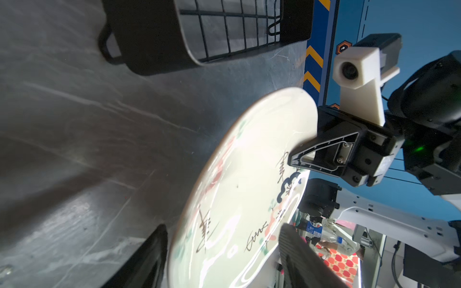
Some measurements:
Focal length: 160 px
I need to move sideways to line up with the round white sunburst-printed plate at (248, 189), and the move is 2.3 centimetres right.
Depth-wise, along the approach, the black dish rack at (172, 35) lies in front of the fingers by 0.8 centimetres.
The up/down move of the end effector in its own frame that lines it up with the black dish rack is 9.4 centimetres up.
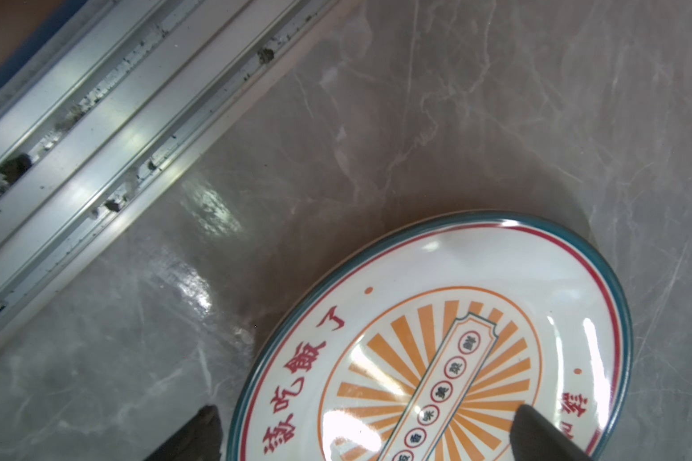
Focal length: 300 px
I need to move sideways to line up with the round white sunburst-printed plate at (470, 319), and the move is 4.7 centimetres right.
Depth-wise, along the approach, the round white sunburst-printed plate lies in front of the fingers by 5.0 centimetres.
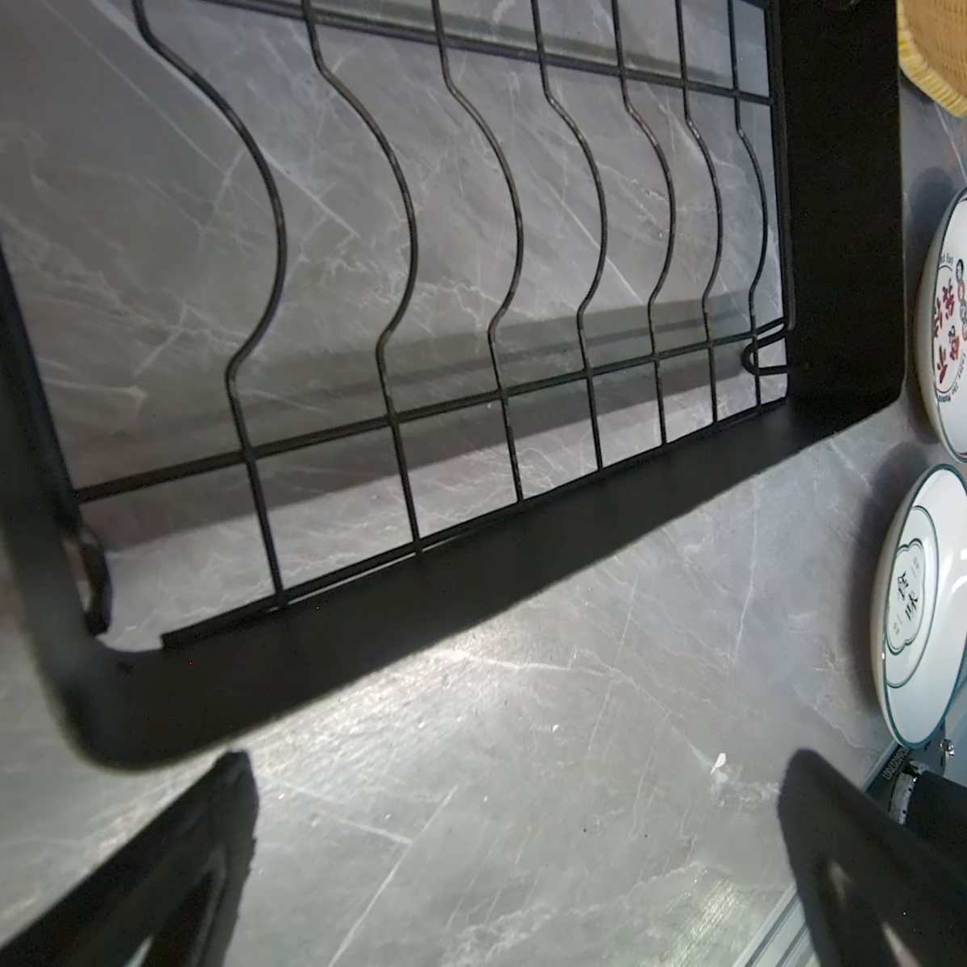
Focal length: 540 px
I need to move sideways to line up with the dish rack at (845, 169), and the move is 13.5 centimetres right.
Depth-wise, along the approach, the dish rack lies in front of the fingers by 19.5 centimetres.
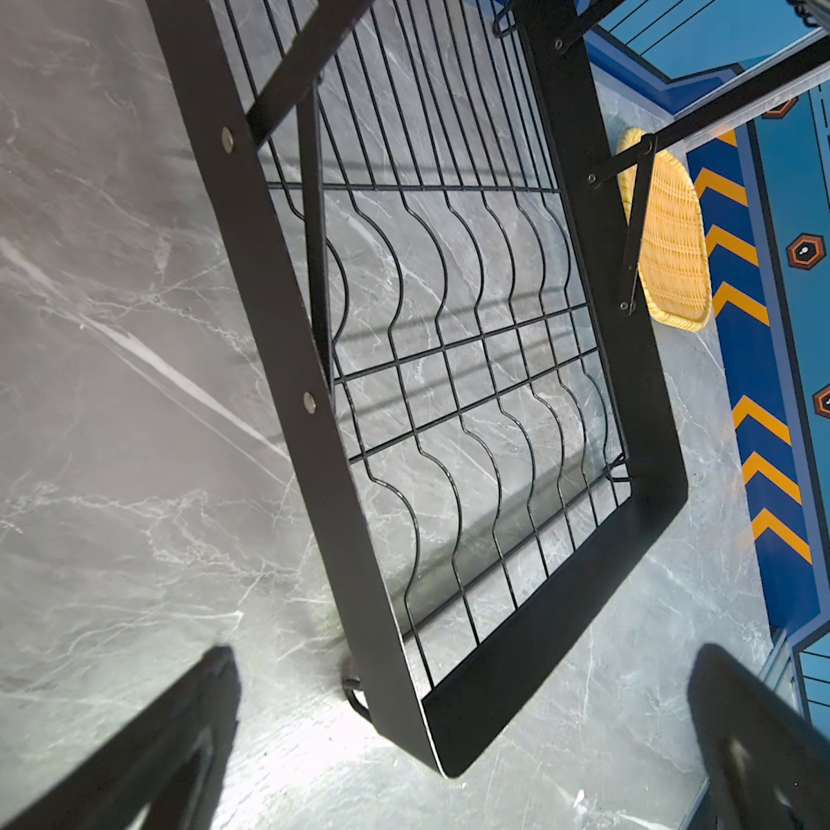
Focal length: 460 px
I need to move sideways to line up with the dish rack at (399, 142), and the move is 4.4 centimetres left.
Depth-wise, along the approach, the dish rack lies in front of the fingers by 26.9 centimetres.
